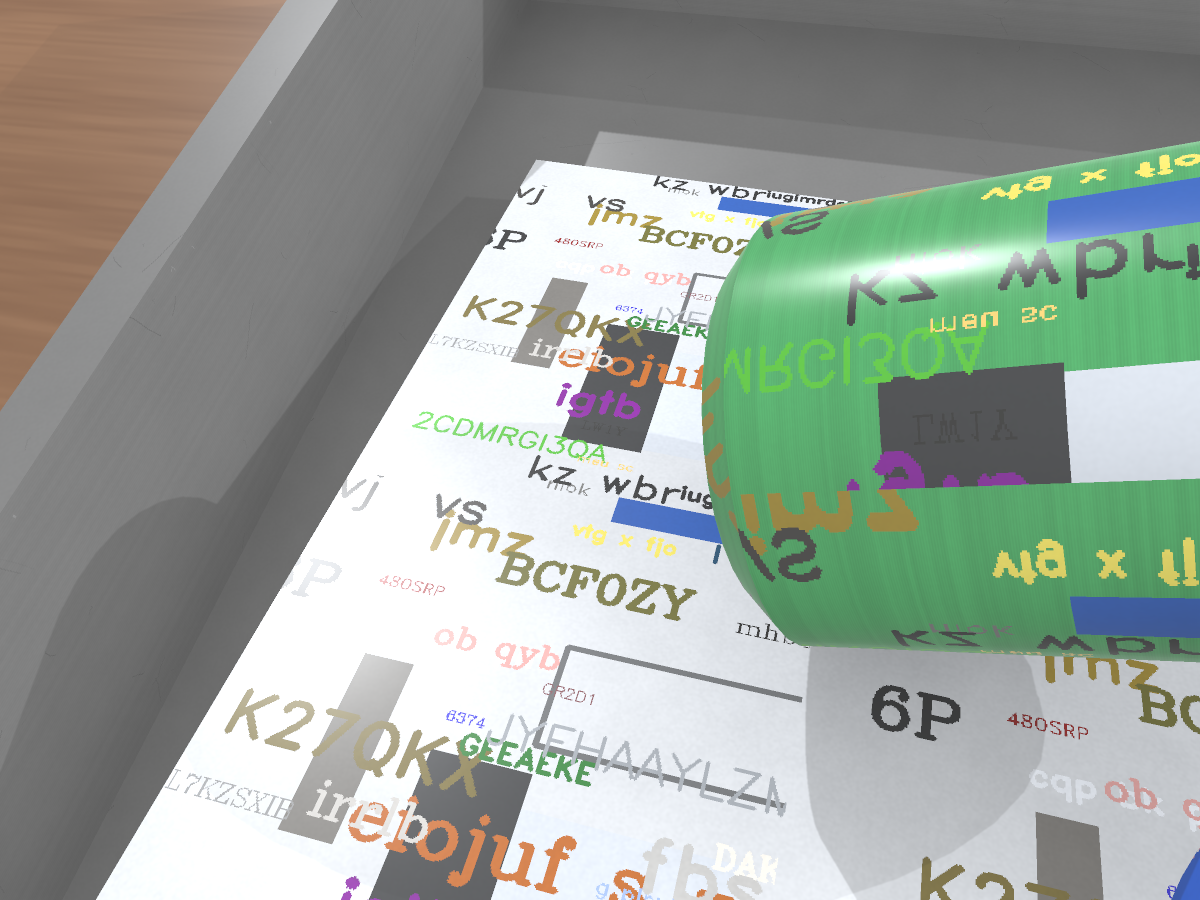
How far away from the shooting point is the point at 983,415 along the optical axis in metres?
0.126

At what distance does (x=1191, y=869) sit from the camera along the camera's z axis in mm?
128

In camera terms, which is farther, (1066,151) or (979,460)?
(1066,151)

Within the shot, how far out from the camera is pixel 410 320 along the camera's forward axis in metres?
0.288

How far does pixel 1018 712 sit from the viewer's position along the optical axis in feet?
0.570

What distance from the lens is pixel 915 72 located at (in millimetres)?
316

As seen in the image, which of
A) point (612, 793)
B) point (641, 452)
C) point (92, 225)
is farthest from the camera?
point (92, 225)

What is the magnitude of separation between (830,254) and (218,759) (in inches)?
4.98

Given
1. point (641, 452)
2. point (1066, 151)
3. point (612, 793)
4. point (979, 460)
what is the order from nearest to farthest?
point (979, 460) → point (612, 793) → point (641, 452) → point (1066, 151)

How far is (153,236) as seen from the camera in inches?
8.39

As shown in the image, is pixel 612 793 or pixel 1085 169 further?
pixel 612 793

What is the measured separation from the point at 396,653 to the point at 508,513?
3.7cm

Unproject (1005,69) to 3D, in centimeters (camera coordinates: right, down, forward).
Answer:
(12.3, -11.6, 31.2)

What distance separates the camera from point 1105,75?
30.5cm

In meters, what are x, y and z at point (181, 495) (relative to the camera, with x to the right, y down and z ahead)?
(-0.093, 0.010, 0.228)

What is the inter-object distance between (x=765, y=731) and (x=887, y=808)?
0.022 meters

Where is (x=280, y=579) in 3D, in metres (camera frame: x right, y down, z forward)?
(-0.078, 0.032, 0.249)

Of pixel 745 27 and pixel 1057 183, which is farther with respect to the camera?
pixel 745 27

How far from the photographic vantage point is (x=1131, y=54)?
0.308 meters

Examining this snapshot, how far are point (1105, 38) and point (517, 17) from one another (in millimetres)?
188

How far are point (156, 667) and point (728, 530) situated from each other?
0.489 feet

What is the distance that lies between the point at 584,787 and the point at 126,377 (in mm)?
121

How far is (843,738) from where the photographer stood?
0.171m
